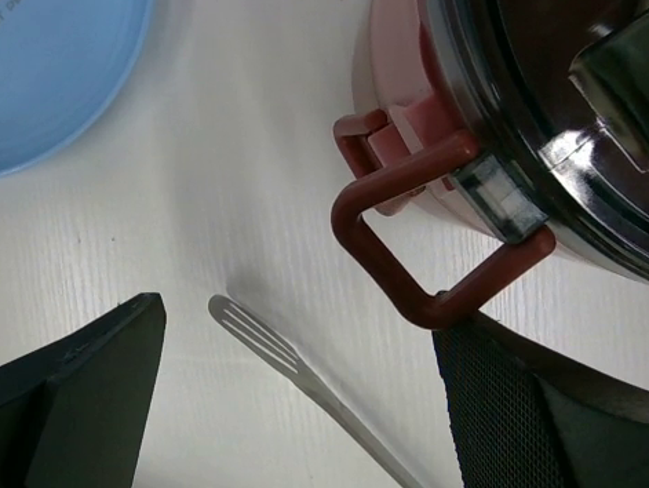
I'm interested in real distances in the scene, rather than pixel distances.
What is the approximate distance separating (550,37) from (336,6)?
0.618 feet

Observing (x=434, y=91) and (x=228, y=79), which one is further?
(x=228, y=79)

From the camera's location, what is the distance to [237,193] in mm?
271

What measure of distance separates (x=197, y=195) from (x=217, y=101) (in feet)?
0.157

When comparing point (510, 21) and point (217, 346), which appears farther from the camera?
point (217, 346)

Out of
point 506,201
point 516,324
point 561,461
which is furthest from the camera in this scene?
point 516,324

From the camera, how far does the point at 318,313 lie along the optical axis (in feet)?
0.921

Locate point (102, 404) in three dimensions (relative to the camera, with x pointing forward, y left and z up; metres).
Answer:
(0.103, 0.044, -0.032)

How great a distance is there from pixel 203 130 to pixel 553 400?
0.224 meters

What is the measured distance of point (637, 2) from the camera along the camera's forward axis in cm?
10.4

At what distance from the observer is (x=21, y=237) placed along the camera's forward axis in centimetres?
26.7

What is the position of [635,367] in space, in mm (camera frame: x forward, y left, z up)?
(293, -164, -65)

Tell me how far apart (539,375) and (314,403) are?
0.692 ft

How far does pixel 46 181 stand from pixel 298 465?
0.199m

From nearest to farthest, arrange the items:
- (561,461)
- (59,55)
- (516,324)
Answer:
(561,461), (59,55), (516,324)

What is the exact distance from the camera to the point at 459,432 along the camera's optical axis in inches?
4.98

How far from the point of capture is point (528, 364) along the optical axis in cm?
9.4

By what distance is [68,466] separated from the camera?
0.290 feet

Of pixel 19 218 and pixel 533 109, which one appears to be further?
pixel 19 218

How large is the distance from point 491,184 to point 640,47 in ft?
0.108

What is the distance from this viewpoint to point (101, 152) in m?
0.265

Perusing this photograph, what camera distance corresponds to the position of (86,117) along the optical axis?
0.799 ft

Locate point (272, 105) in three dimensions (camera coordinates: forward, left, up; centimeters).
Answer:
(26.7, 2.6, 6.9)
